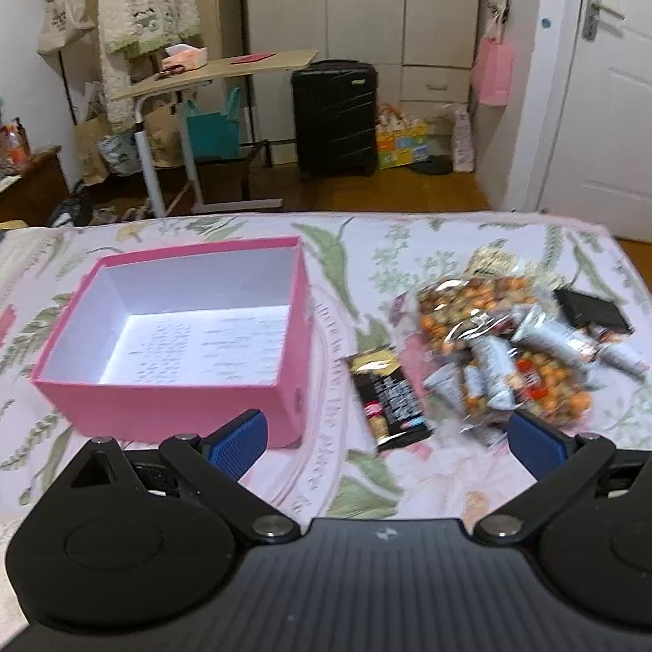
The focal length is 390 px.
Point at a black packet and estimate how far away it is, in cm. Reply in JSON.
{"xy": [392, 408], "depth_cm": 37.9}
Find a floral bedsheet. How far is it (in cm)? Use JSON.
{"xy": [363, 259], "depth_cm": 56.5}
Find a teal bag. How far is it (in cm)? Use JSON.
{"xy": [212, 133], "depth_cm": 139.0}
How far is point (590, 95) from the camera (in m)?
1.07
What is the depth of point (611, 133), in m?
1.16
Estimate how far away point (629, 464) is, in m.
0.08
